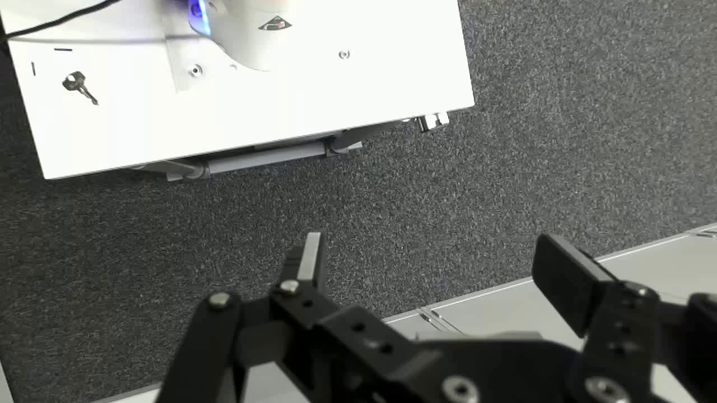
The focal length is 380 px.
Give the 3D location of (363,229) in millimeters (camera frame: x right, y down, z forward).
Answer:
(40, 103, 1369)

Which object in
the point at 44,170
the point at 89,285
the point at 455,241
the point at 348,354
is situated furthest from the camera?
the point at 455,241

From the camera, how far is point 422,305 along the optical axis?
1.433m

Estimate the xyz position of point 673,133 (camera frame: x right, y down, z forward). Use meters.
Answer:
(1.408, -0.297, 1.684)

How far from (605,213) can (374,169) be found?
1030 millimetres

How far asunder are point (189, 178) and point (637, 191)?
1.798 metres

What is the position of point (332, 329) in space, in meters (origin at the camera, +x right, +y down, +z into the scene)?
(-0.005, 0.030, 0.091)

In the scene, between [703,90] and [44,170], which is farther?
[703,90]

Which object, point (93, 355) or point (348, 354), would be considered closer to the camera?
point (348, 354)

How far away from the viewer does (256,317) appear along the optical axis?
11.0cm

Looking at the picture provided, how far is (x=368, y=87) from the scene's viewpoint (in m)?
0.556

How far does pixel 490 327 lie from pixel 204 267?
92.4cm

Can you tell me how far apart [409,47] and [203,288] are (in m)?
1.023

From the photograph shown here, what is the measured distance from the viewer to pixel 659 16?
164.3 centimetres

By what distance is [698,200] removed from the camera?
5.691 feet

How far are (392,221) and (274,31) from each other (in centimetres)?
96.0

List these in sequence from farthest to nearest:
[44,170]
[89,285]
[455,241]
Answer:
1. [455,241]
2. [89,285]
3. [44,170]

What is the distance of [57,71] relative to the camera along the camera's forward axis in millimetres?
470

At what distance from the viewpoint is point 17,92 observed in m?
1.113

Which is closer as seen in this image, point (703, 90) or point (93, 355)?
point (93, 355)

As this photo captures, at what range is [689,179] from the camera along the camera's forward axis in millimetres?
1715

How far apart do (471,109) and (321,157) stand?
0.606m

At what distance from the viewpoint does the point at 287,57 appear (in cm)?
52.4
